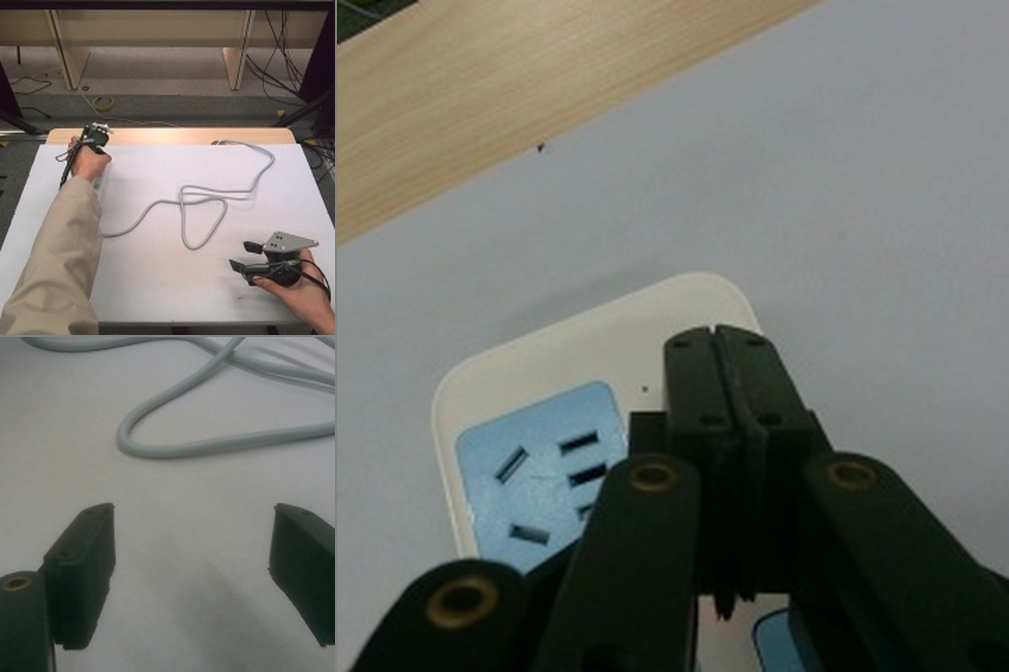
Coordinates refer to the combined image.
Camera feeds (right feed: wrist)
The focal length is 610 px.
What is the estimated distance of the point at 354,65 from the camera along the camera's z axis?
0.228 metres

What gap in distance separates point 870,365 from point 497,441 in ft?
0.279

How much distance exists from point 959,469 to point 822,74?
10.8cm

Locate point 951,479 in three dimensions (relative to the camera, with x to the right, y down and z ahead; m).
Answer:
(0.061, 0.031, 0.133)

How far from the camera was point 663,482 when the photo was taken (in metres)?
0.074

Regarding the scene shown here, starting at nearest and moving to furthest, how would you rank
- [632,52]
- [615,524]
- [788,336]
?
[615,524] → [788,336] → [632,52]

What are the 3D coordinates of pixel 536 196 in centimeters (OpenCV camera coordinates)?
(-3.8, -3.9, 17.1)

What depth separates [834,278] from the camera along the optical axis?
0.149 meters

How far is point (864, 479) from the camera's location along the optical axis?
2.84 inches

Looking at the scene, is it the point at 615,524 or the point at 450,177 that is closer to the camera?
the point at 615,524

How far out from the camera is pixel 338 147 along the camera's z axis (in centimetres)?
21.9

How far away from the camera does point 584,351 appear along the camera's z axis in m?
0.125

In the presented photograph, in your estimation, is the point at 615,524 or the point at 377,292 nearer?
the point at 615,524

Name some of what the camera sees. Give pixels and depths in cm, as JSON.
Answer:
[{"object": "white power strip", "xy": [688, 314], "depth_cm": 12.3}]

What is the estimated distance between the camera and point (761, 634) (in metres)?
0.085

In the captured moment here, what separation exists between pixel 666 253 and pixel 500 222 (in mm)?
50

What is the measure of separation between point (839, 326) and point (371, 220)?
160 millimetres

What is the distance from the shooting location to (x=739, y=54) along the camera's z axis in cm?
17.2
